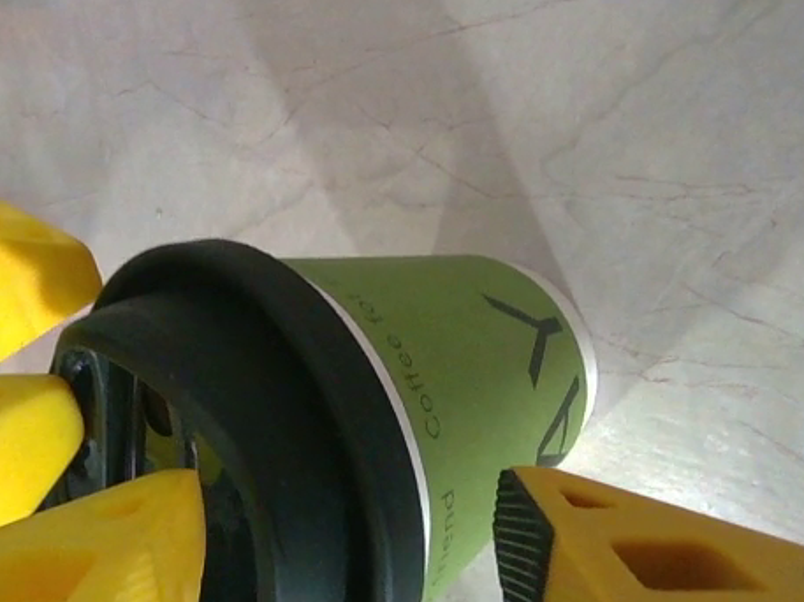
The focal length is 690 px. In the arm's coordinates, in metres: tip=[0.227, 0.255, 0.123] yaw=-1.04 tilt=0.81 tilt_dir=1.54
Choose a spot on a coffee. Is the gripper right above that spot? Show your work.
Coffee: pixel (489, 367)
Going straight down, the gripper lands at: (392, 485)
Error right in the picture: about -0.006 m, ignoring height (the point only appears right of the landing spot because of the viewpoint)
Error up in the picture: about 0.009 m
Picture right, in the arm's axes = (cos(yaw), sin(yaw)) = (cos(-1.04), sin(-1.04)) = (0.506, -0.862)
Picture up, in the arm's axes = (-sin(yaw), cos(yaw)) = (0.862, 0.506)
Move = error right * picture right + error up * picture up = -0.006 * (0.506, -0.862) + 0.009 * (0.862, 0.506) = (0.005, 0.010) m
Goal = tip + move = (0.227, 0.255) + (0.005, 0.010) = (0.232, 0.265) m
Distance to move = sqrt(0.005^2 + 0.010^2) = 0.011 m
Lined up (within 0.02 m)? 0.011 < 0.02, so yes
